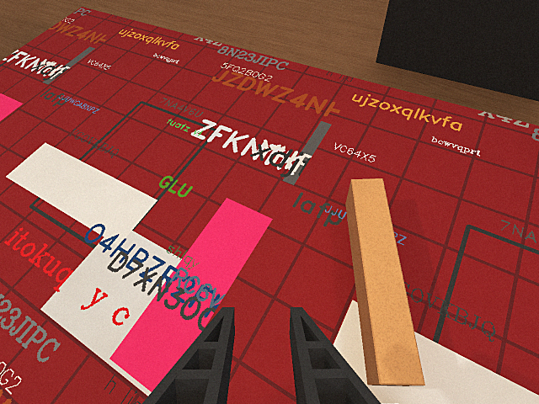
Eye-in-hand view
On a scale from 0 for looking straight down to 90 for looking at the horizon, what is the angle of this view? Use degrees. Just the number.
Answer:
32
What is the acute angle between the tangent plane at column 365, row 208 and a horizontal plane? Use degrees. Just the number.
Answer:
0
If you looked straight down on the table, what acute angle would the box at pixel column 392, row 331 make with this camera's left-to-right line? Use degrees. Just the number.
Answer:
89
